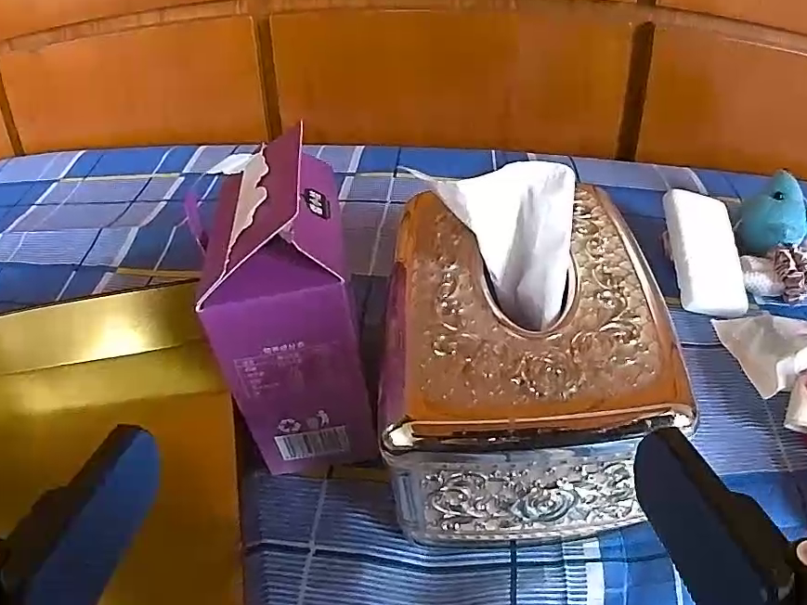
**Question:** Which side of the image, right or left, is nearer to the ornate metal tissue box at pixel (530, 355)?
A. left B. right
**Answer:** B.

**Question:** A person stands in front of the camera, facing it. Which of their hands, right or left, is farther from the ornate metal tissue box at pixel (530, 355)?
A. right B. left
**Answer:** A.

